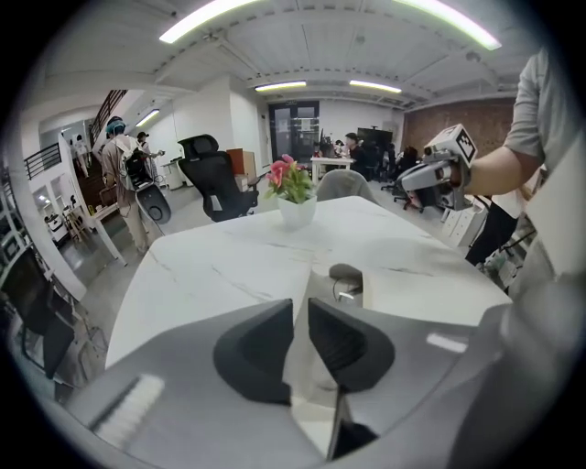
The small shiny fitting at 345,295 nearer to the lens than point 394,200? Yes.
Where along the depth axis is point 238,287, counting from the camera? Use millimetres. About 194 millimetres.
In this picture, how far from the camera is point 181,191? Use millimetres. About 2903 millimetres.
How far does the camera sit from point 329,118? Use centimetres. About 392.1 centimetres.
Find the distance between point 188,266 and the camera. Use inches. About 8.9 inches.
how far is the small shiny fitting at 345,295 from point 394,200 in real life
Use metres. About 3.169 metres.
